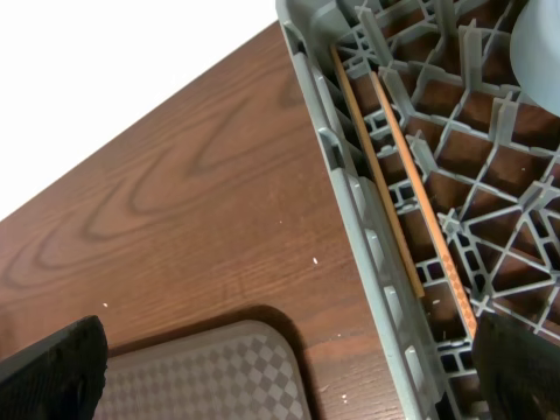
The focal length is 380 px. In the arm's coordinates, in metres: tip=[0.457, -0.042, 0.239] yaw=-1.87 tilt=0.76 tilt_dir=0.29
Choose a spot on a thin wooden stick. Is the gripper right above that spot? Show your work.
Thin wooden stick: pixel (428, 215)
Where the gripper would land: (414, 301)
Offset right in the picture ≈ 0.012 m
Offset up in the picture ≈ 0.064 m
Picture right, in the arm's axes = (cos(yaw), sin(yaw)) = (cos(-1.87), sin(-1.87)) = (-0.295, -0.956)
Picture up, in the arm's axes = (-sin(yaw), cos(yaw)) = (0.956, -0.295)
Move = offset right × picture right + offset up × picture up = 0.012 × (-0.295, -0.956) + 0.064 × (0.956, -0.295) = (0.058, -0.030) m
Goal = tip + move = (0.457, -0.042) + (0.058, -0.030) = (0.515, -0.072) m
Length of the move = √(0.058² + (-0.030)²) = 0.065 m
Lined up (within 0.02 m)? 0.065 ≥ 0.02, so no
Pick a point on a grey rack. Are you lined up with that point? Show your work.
Grey rack: pixel (446, 354)
Where the gripper would land: (414, 301)
Offset right in the picture ≈ 0.017 m
Offset up in the picture ≈ -0.039 m
Picture right, in the arm's axes = (cos(yaw), sin(yaw)) = (cos(-1.87), sin(-1.87)) = (-0.295, -0.956)
Picture up, in the arm's axes = (-sin(yaw), cos(yaw)) = (0.956, -0.295)
Move = offset right × picture right + offset up × picture up = 0.017 × (-0.295, -0.956) + (-0.039) × (0.956, -0.295) = (-0.042, -0.005) m
Goal = tip + move = (0.457, -0.042) + (-0.042, -0.005) = (0.415, -0.047) m
Length of the move = √((-0.042)² + (-0.005)²) = 0.042 m
Lined up (within 0.02 m)? 0.042 ≥ 0.02, so no
